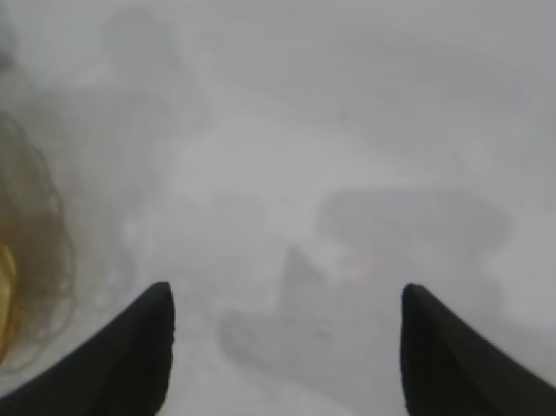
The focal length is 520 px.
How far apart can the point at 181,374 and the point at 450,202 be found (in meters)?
0.168

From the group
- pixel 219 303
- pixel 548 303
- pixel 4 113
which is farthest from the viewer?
pixel 4 113

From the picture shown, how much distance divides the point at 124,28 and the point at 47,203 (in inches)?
4.63

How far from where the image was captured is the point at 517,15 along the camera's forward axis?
0.264 m

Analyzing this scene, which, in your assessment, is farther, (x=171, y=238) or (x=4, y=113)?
(x=4, y=113)

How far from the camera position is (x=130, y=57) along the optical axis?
12.55 inches

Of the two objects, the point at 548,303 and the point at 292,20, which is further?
the point at 292,20

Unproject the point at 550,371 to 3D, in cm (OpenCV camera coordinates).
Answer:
(12.5, 7.5, 24.0)

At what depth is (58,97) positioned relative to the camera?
32.8cm

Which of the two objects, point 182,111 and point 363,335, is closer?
point 363,335

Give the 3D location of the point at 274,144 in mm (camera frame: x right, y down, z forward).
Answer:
(-2, -35, 288)

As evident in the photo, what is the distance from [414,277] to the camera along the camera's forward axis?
0.260m

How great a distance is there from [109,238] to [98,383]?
0.774 ft

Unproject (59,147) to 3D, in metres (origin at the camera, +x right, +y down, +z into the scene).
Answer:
(-0.134, -0.037, 0.323)

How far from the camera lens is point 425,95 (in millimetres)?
271

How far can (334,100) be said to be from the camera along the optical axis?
0.928 ft

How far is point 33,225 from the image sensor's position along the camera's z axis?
0.319m

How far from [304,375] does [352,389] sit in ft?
0.081

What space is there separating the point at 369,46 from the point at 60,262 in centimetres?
21.7

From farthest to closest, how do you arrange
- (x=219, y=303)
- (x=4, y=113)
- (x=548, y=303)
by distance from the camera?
(x=4, y=113)
(x=219, y=303)
(x=548, y=303)

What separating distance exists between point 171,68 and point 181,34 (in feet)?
0.071

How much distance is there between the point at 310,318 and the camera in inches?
10.65

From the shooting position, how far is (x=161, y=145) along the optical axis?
30.5 centimetres
